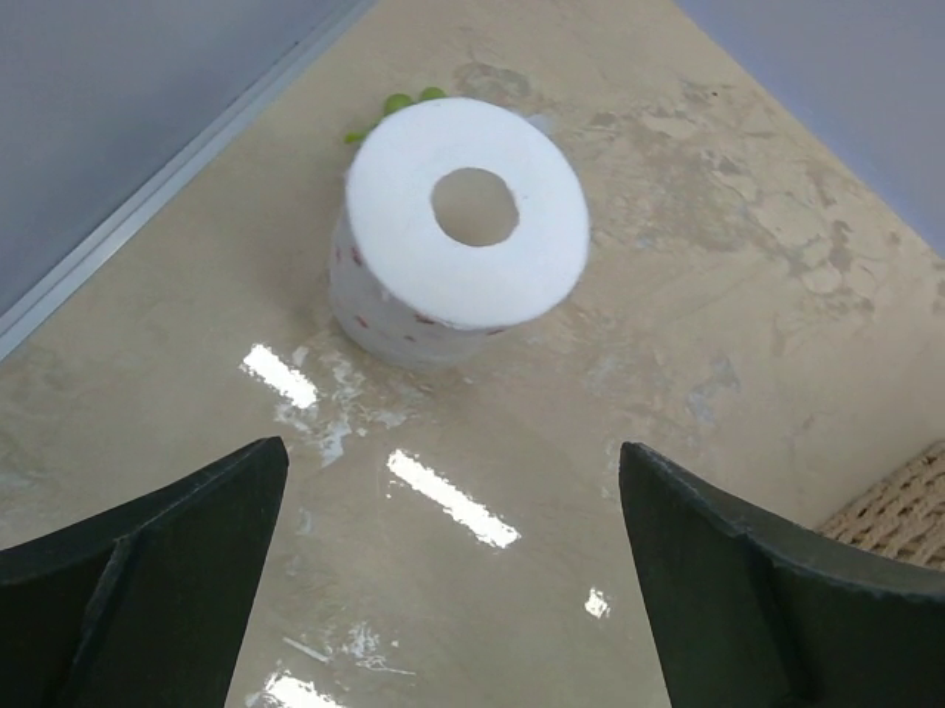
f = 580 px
Estimate the straight-line distance from the gripper tips to the cream-wrapped roll. Give it in metres.
Answer:
0.130
depth from camera for the wicker basket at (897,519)
Give it in metres.
Answer:
0.382
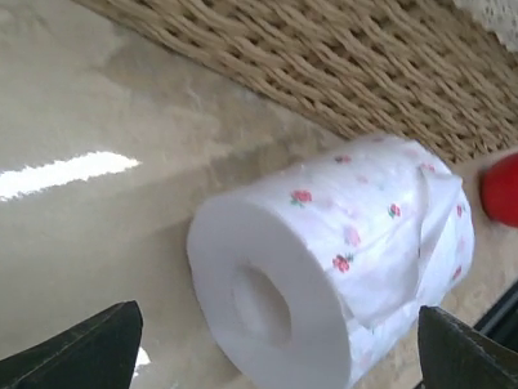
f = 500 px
Estimate the straight-line distance from the gripper tips to the wicker basket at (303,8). Give it in metres.
Answer:
0.166
depth from camera for the cream-wrapped paper towel roll
Give it in metres.
Answer:
0.199
